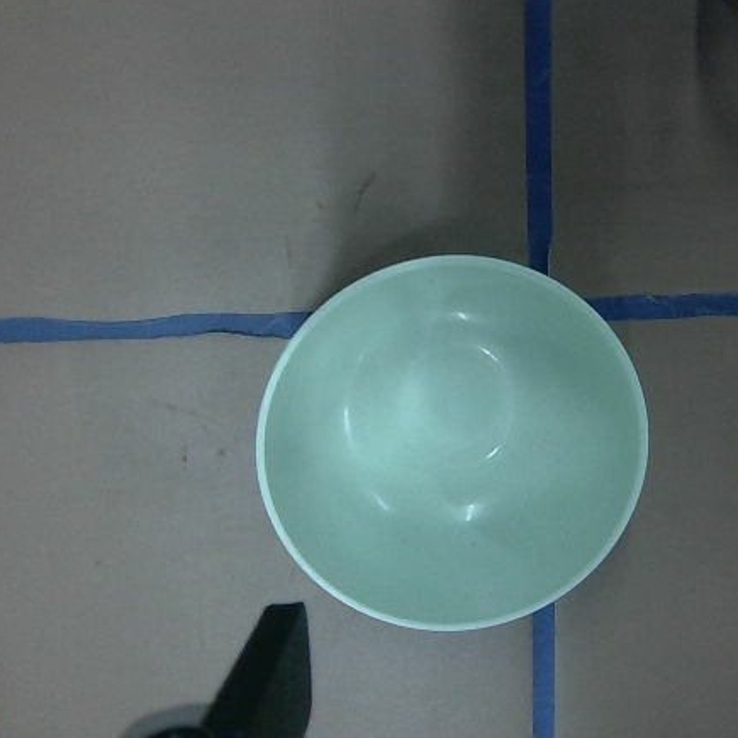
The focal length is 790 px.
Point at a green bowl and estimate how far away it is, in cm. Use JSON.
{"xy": [453, 428], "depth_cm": 32.1}
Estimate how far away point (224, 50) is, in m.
0.291
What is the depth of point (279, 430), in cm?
27.3
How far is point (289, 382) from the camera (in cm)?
27.0
